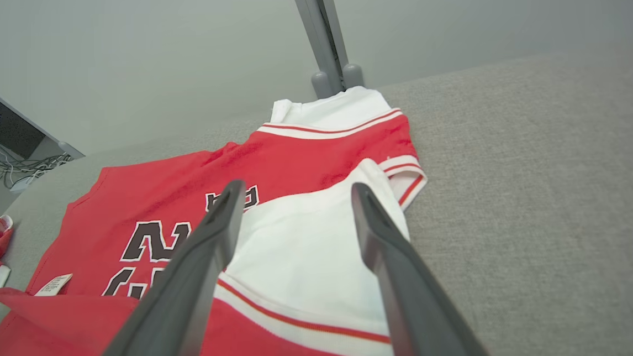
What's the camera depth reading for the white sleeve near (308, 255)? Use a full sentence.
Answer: Seen from the camera, the white sleeve near (308, 255) lies at a depth of 7.1 inches.
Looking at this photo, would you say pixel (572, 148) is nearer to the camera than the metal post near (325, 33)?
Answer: Yes
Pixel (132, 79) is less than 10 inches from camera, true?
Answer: No
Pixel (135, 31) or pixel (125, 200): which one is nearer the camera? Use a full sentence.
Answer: Comparing how far pixel (135, 31) and pixel (125, 200) are from the camera, the nearer is pixel (125, 200).
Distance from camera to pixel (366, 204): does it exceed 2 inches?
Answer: Yes
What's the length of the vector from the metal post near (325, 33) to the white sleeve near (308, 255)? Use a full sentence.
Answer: The metal post near (325, 33) and the white sleeve near (308, 255) are 18.5 inches apart.
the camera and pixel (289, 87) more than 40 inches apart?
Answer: No
